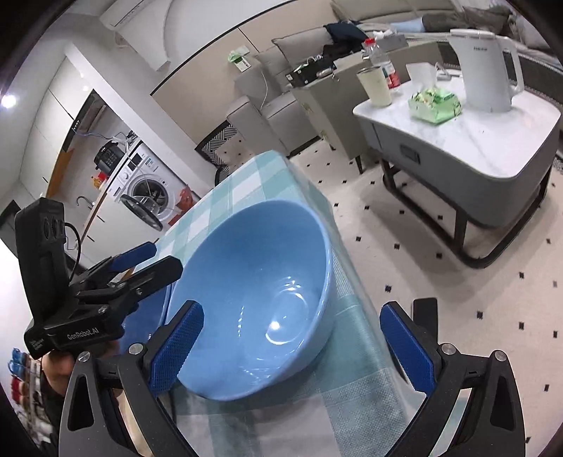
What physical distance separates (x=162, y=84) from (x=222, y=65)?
1.974ft

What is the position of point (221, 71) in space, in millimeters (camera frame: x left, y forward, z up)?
(643, 1423, 1570)

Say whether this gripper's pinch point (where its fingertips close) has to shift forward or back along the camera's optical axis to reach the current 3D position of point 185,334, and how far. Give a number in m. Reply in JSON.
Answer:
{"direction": "back", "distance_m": 0.042}

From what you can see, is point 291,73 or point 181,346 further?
point 291,73

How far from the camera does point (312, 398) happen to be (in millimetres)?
148

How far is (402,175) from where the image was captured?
32.07 inches

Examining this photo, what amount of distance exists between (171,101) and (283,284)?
2219 mm

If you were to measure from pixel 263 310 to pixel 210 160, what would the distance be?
6.985ft

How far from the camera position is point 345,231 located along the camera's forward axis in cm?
82.1

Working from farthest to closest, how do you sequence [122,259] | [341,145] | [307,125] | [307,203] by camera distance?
1. [307,125]
2. [341,145]
3. [307,203]
4. [122,259]

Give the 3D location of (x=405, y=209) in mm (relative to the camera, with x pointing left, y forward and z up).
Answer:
(-421, 715, 125)

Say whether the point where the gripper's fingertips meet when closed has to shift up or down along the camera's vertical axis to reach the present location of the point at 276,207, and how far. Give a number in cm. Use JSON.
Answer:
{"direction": "up", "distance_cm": 6.7}

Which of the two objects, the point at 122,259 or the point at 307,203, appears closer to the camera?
the point at 122,259

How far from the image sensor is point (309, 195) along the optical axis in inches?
14.92

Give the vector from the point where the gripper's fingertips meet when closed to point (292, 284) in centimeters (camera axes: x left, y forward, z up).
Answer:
(0.0, 8.0, -0.4)

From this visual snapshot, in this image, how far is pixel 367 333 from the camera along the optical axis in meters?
0.163

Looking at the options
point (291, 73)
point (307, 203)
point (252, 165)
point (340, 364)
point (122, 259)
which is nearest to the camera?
point (340, 364)

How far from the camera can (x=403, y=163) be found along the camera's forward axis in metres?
0.544

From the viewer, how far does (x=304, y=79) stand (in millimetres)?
651

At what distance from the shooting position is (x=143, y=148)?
4.181 feet

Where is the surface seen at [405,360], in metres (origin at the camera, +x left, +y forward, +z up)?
(-0.050, 0.075, -0.051)

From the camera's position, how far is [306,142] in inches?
54.64

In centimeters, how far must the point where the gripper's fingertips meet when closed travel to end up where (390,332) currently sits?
6.1

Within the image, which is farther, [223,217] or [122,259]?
[223,217]

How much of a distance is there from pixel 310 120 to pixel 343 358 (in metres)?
1.181

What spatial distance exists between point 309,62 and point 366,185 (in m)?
0.613

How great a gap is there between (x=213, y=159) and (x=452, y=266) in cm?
218.9
